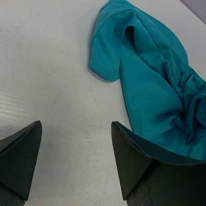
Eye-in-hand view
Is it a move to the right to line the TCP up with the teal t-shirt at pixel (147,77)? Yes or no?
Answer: Yes
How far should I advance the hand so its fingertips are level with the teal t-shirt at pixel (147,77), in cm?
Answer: 17.9cm forward.
